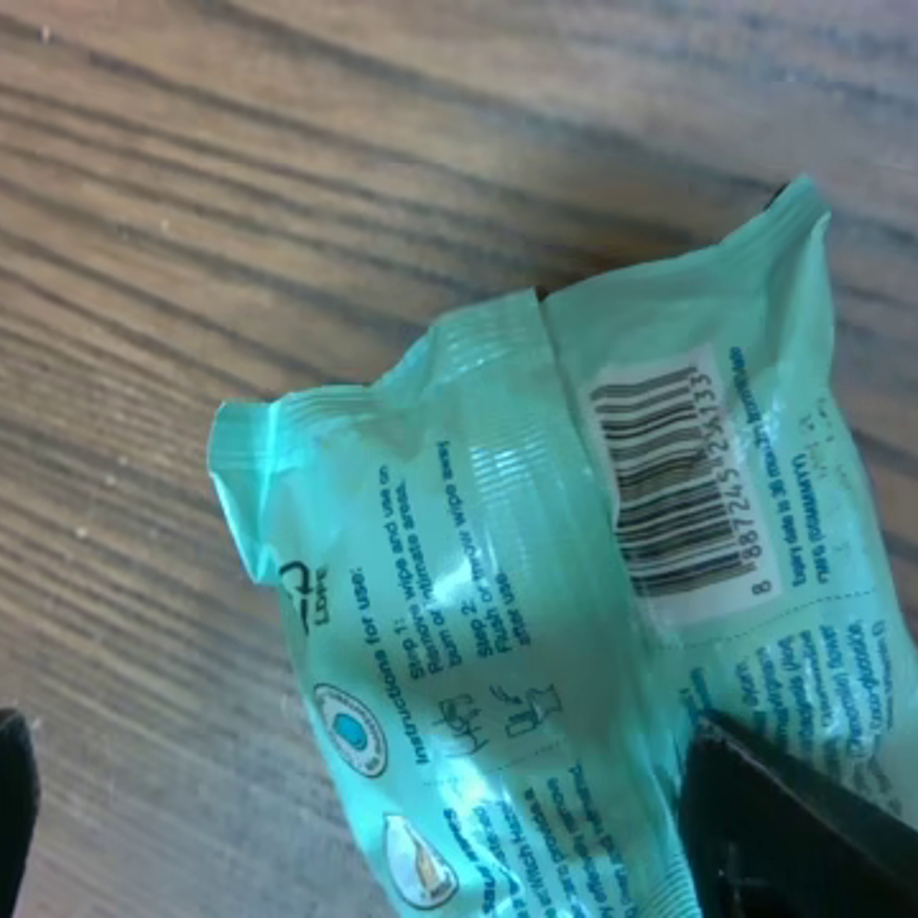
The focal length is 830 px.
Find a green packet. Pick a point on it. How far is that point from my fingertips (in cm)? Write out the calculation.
Where the fingertips would meet: pixel (352, 758), depth: about 9.5 cm
Green packet: pixel (552, 524), depth: about 8.5 cm
Ahead = object depth - fingertip depth = 8.5 - 9.5 = -1.0 cm
Right of the fingertips: about 2.1 cm
Down from the fingertips: about -2.8 cm
Straight-line distance = sqrt(ahead^2 + right^2 + down^2) = sqrt((-1.0)^2 + 2.1^2 + (-2.8)^2) = 3.6 cm
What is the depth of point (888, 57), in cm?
9.1
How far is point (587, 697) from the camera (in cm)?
8.6
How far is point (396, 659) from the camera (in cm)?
8.9
